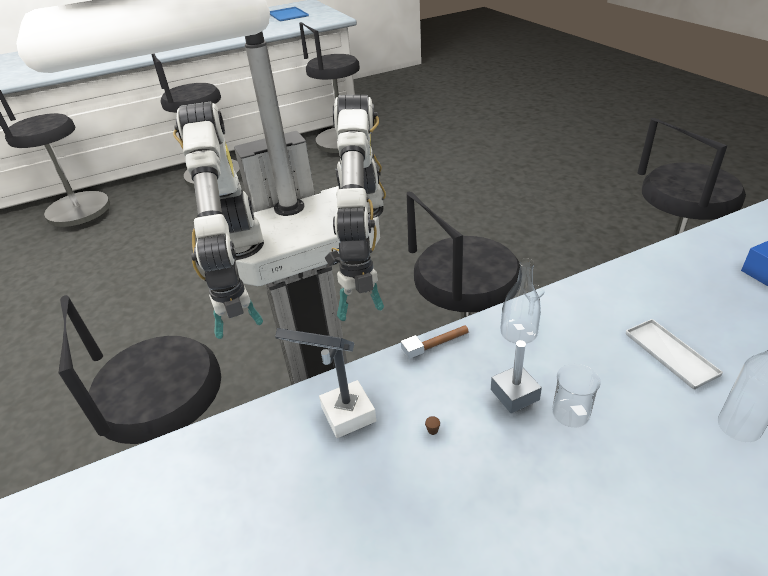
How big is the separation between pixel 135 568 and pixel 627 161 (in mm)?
4116

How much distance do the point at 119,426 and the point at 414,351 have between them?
35.90 inches

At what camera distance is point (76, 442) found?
249.0cm

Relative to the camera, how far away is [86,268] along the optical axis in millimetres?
3566

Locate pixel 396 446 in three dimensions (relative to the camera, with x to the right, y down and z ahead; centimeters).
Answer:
(3.1, 38.9, 135.5)

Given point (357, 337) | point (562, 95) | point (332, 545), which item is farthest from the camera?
point (562, 95)

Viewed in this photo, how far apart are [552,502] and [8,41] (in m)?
5.470

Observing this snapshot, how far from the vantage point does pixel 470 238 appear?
227.4 cm

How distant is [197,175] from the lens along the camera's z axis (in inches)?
43.50

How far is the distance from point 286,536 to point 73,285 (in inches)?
113.00

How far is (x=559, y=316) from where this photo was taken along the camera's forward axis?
1.673m

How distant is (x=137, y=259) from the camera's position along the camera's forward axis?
3.605 m

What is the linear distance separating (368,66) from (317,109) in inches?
62.52

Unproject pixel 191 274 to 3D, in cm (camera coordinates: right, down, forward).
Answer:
(-119.5, -8.4, 343.2)

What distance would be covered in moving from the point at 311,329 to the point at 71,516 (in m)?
0.924

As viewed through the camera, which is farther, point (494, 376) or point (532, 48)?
point (532, 48)

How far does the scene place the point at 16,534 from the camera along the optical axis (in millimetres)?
1246

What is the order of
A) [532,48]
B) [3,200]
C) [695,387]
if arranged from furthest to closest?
[532,48]
[3,200]
[695,387]

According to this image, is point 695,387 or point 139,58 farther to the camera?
point 139,58

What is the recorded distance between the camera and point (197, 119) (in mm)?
1154

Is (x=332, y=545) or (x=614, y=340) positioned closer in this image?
(x=332, y=545)

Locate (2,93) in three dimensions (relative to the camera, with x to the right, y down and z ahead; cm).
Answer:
(-250.4, -127.7, 362.8)

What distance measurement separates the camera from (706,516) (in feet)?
3.827
